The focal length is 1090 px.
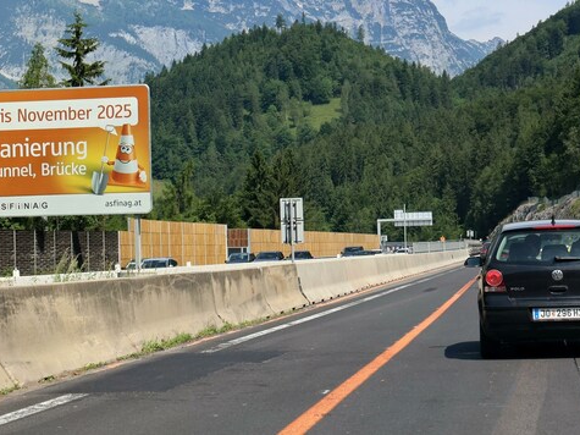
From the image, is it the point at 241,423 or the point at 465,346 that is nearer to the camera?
the point at 241,423

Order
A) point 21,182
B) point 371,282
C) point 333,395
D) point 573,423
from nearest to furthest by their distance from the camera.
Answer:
point 573,423, point 333,395, point 21,182, point 371,282

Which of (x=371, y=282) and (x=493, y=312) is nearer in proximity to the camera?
(x=493, y=312)

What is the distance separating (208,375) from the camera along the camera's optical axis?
11726mm

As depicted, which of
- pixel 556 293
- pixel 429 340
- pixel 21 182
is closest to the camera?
pixel 556 293

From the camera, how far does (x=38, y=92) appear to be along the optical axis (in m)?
27.6

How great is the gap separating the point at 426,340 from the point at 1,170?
1564 centimetres

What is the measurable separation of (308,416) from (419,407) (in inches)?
37.5

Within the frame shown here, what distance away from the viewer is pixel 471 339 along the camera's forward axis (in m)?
15.2

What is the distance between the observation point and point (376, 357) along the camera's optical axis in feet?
42.7

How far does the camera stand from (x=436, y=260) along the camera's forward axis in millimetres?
72109

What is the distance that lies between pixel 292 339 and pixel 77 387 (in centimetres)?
549

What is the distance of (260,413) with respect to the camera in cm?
888

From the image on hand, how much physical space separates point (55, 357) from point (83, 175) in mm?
15504

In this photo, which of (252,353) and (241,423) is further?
(252,353)

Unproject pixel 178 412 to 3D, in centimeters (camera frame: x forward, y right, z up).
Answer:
(916, -93, -163)

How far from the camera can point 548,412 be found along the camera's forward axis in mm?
8542

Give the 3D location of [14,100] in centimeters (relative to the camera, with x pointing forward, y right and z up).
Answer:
(2749, -690, 292)

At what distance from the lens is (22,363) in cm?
1126

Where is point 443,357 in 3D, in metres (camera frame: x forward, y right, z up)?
(12.80, 1.81, -1.64)

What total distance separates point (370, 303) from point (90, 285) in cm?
1377

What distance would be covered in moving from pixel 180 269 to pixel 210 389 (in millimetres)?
31732

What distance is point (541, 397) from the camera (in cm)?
933
